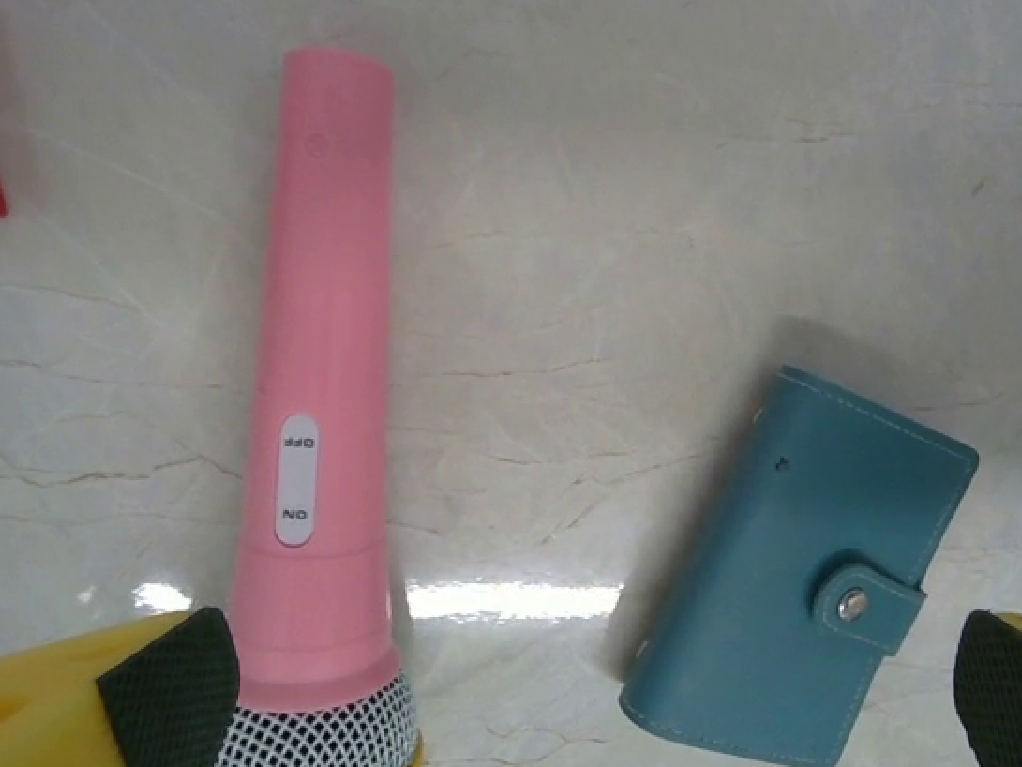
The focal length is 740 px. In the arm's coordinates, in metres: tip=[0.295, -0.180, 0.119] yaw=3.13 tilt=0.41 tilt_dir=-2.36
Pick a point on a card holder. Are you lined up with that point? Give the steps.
Card holder: at (788, 578)
Going straight down, the gripper lands at: (477, 449)
Error right in the picture ≈ 0.078 m
Error up in the picture ≈ -0.037 m
Picture right, in the arm's axes = (cos(yaw), sin(yaw)) = (cos(3.13), sin(3.13)) = (-1.000, 0.012)
Picture up, in the arm's axes = (-sin(yaw), cos(yaw)) = (-0.012, -1.000)
Move = error right × picture right + error up × picture up = 0.078 × (-1.000, 0.012) + (-0.037) × (-0.012, -1.000) = (-0.078, 0.038) m
New position = tip + move = (0.295, -0.180) + (-0.078, 0.038) = (0.217, -0.142) m
Distance to move = √((-0.078)² + 0.038²) = 0.087 m
Lined up (within 0.02 m)? 0.087 ≥ 0.02, so no
